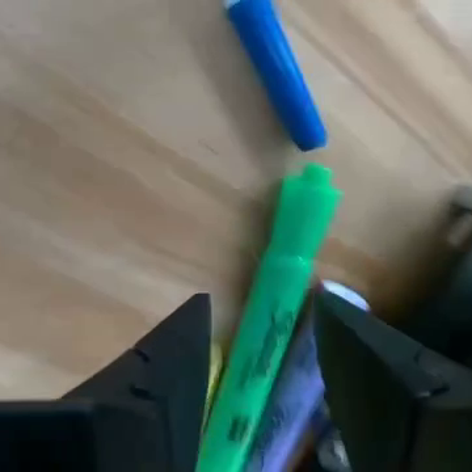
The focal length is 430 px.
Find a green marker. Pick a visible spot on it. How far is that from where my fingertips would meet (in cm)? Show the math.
Where the fingertips would meet: pixel (266, 308), depth ≈ 10.9 cm
Green marker: pixel (311, 196), depth ≈ 13.7 cm
Forward = object depth - fingertip depth = 13.7 - 10.9 = 2.8 cm
Right of the fingertips ≈ 1.7 cm
Down from the fingertips ≈ -3.1 cm
Distance = √(forward² + right² + down²) = √(2.8² + 1.7² + (-3.1)²) = 4.5 cm
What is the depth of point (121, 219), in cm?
13.7
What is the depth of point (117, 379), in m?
0.06
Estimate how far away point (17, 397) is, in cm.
14.6
